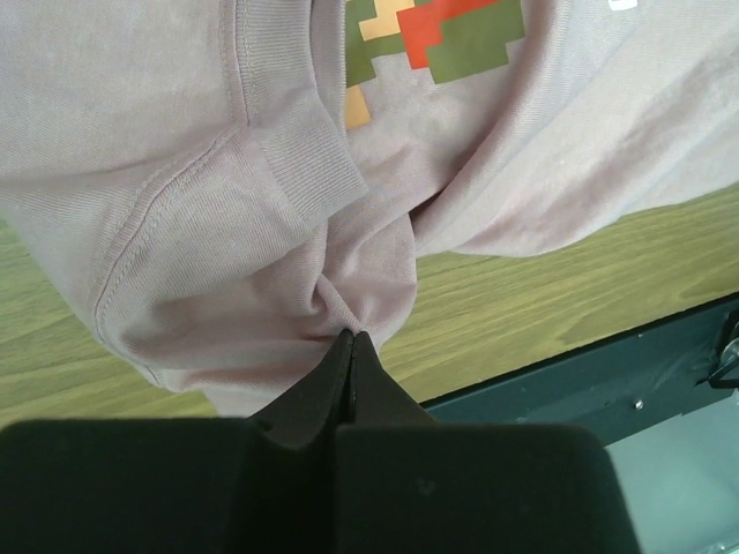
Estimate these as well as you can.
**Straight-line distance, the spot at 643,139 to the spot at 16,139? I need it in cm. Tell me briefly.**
The spot at 643,139 and the spot at 16,139 are 25.7 centimetres apart.

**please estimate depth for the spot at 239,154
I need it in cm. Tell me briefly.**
Relative to the camera, the spot at 239,154 sits at a depth of 14.1 centimetres.

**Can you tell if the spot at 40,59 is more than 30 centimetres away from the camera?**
No.

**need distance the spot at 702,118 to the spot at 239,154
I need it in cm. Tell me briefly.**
The spot at 239,154 lies at a distance from the spot at 702,118 of about 22.4 centimetres.

